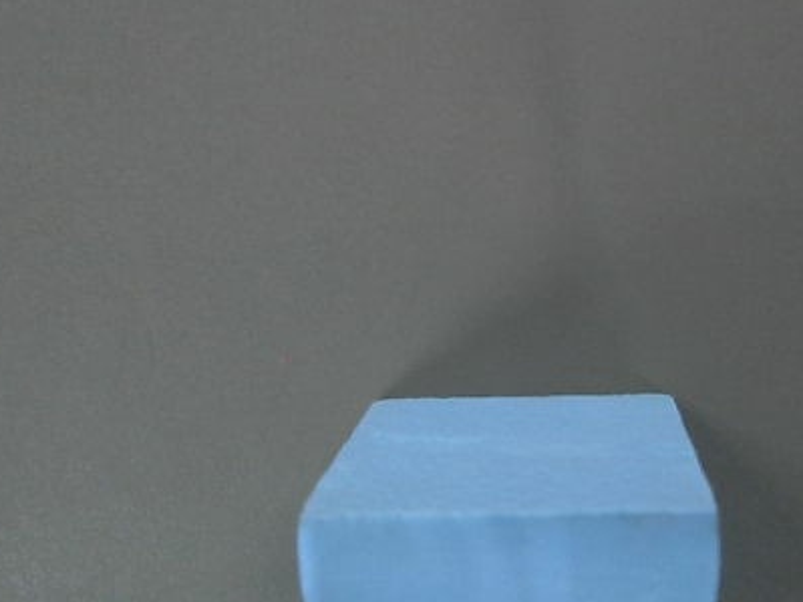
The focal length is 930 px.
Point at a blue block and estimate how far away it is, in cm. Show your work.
Pixel: (510, 554)
Edges: (300, 555), (717, 555)
Span in the image = 717 - 300 = 417 px
Real span ~ 5.6 cm
Depth = focal length * real span / span in the image = 930 * 5.6 / 417 = 12.5 cm
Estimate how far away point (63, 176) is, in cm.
18.9
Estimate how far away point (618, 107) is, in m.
0.182
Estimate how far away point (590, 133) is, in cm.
18.3
